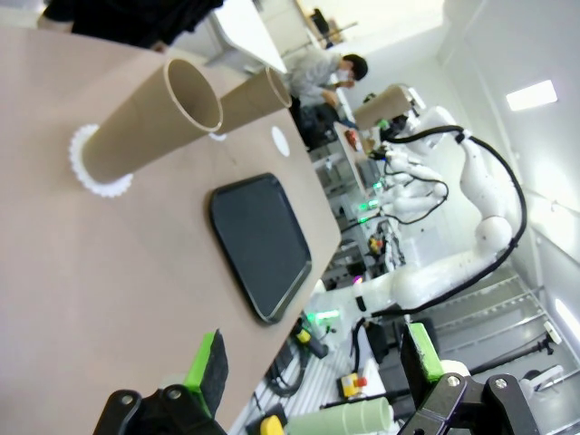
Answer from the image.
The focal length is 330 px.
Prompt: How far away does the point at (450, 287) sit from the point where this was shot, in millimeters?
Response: Approximately 927 mm.

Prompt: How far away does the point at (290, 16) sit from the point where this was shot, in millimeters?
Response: Approximately 3680 mm.

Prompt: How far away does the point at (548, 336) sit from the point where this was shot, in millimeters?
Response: Approximately 2828 mm.

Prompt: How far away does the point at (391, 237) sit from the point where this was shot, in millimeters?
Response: Approximately 2862 mm.

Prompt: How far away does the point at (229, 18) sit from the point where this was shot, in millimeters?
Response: Approximately 993 mm.

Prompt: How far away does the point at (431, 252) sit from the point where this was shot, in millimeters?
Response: Approximately 2507 mm.

